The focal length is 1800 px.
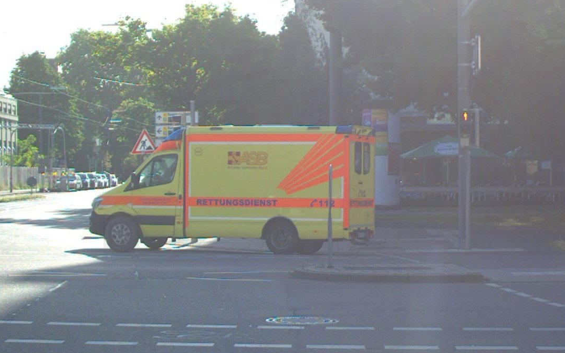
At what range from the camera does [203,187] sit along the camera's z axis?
127ft

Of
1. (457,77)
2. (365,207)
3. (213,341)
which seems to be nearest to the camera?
(213,341)

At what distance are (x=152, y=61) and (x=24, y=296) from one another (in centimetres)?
5785

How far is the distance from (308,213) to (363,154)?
1701 millimetres

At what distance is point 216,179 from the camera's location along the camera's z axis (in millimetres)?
38336

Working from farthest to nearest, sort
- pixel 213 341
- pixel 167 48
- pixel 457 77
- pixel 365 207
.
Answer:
pixel 167 48, pixel 457 77, pixel 365 207, pixel 213 341

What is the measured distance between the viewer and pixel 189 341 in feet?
55.4

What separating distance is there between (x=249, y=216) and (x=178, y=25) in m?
39.7

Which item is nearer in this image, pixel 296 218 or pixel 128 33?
pixel 296 218

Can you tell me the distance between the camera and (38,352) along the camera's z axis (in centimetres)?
1555

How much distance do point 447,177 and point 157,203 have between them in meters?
39.4

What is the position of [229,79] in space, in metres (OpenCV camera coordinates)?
(-2.34, -4.27, 79.93)

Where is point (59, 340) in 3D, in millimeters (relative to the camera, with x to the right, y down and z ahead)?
(-2065, 1510, 16641)

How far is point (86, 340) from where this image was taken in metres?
16.7

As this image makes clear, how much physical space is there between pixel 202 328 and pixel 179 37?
58682 millimetres

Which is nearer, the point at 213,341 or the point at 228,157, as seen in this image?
the point at 213,341

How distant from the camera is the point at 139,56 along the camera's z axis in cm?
7894

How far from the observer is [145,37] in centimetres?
7778

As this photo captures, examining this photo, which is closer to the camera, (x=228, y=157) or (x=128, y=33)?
(x=228, y=157)

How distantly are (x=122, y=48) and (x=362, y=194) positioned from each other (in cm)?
4302

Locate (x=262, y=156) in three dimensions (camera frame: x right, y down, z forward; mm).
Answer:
(-417, -416, 38260)

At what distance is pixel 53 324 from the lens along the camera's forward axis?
18.3 meters

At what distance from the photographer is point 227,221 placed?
3838cm
